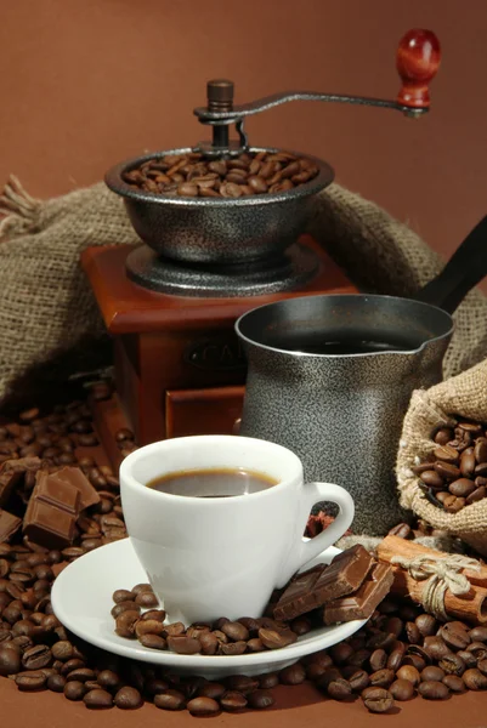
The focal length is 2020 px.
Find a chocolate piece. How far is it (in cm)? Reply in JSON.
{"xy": [324, 584], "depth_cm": 75.0}
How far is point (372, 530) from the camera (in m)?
0.867
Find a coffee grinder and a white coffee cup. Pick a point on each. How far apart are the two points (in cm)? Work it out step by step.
Coffee grinder: at (213, 271), depth: about 94.3 cm
White coffee cup: at (222, 528), depth: about 73.4 cm
Offset in the image plane: about 10.4 cm
Depth offset = 94.3 - 73.4 = 20.9 cm
Distance = sqrt(offset in the image plane^2 + depth offset^2) = sqrt(10.4^2 + 20.9^2) = 23.3 cm
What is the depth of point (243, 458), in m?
0.776
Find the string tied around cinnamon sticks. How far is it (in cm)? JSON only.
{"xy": [439, 578], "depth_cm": 78.6}
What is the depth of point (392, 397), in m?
0.850
